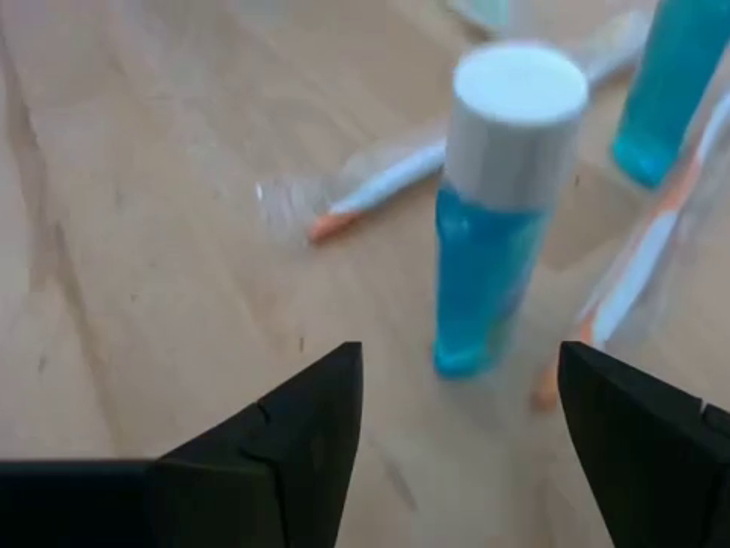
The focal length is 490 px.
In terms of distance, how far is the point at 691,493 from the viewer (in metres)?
0.060

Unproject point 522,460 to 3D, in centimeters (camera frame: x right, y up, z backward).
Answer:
(4.3, -5.1, -12.9)

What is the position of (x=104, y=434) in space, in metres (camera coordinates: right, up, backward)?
(-0.074, -0.046, -0.147)

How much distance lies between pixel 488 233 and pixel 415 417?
0.215 ft

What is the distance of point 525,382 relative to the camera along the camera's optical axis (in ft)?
0.464

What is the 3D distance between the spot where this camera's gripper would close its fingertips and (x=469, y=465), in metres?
0.040

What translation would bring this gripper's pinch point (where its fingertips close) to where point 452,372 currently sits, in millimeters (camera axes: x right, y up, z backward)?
(5, -10, -36)

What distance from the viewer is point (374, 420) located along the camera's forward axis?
14.0cm

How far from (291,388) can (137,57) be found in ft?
0.801

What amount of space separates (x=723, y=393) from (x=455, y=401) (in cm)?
7.8

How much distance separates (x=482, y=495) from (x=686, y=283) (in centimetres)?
9.8

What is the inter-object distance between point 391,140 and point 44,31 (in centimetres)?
21.3

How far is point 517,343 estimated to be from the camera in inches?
5.86

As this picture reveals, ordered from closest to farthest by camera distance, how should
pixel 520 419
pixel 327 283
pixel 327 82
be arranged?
pixel 520 419 < pixel 327 283 < pixel 327 82

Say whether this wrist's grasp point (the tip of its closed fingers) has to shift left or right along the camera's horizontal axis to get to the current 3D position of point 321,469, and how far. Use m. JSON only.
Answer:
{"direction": "left", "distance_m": 0.028}

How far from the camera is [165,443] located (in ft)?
0.471

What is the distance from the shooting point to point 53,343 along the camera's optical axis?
167 millimetres

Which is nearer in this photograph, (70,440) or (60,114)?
(70,440)

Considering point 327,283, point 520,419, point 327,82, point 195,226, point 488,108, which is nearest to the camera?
point 488,108

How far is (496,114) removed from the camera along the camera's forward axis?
0.079 metres

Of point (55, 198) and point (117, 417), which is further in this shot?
point (55, 198)

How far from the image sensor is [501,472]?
12.8 cm

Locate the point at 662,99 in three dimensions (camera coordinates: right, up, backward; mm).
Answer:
(101, 59, -157)

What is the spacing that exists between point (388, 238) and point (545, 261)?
5.6cm

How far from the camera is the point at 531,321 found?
0.153 meters

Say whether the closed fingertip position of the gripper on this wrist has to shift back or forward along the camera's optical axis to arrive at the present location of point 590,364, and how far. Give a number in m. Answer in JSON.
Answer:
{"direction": "back", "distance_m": 0.020}

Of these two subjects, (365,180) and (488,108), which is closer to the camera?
(488,108)
